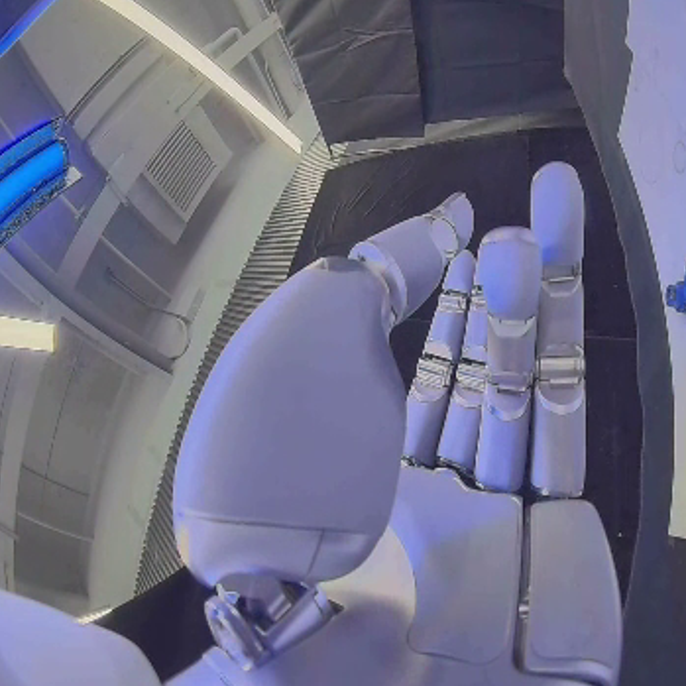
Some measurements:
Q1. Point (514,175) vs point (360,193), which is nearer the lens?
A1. point (514,175)

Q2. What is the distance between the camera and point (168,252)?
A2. 1.59 m

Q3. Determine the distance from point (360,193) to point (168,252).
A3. 1.37 m

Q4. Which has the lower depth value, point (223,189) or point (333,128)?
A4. point (333,128)

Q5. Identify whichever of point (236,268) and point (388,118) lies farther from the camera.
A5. point (236,268)

